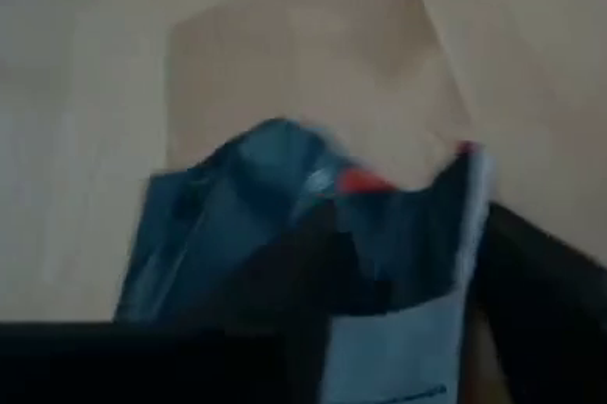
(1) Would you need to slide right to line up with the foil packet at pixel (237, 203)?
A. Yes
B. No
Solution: B
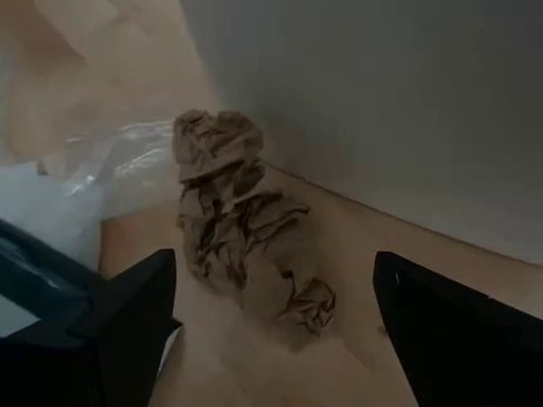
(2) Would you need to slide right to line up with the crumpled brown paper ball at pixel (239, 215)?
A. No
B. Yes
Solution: A
